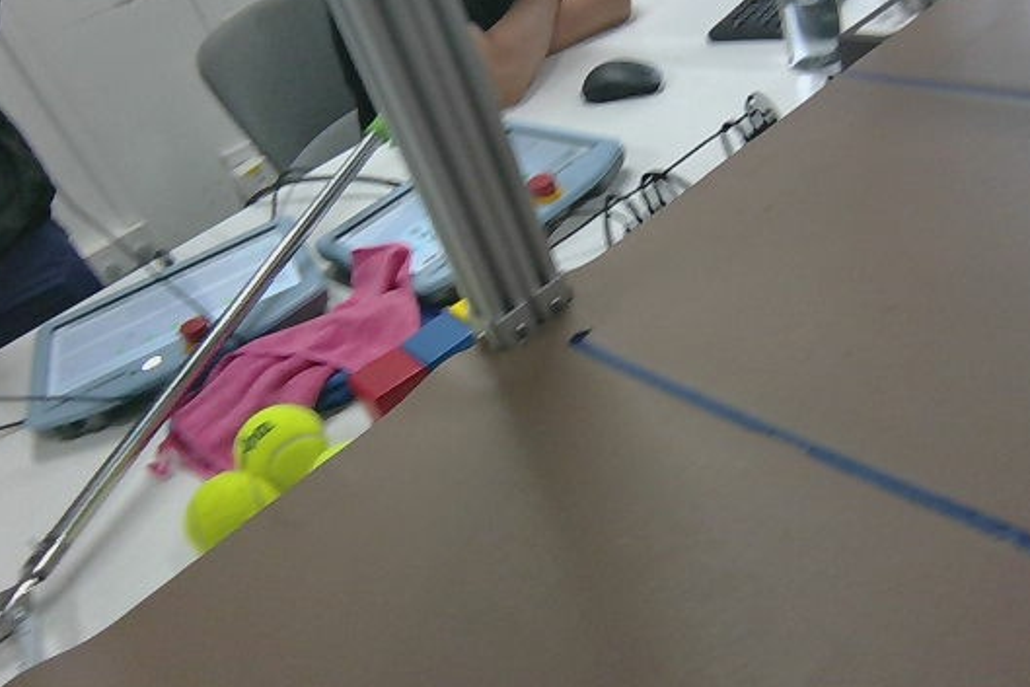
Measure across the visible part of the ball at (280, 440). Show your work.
Physical span ≈ 7.0 cm
Opposite edges: (258, 475), (303, 407)
Span in pixels = √((303 − 258)² + (475 − 407)²) = 82 px
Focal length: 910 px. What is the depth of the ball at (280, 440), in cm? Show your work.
Depth = focal length × physical span / span in pixels = 910 × 7.0 / 82 = 77.7 cm
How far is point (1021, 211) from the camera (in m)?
0.658
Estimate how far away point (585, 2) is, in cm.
142.9
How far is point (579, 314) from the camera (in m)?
0.671
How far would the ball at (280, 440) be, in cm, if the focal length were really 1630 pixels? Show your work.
Depth = focal length × physical span / span in pixels = 1630 × 7.0 / 82 = 139.1 cm
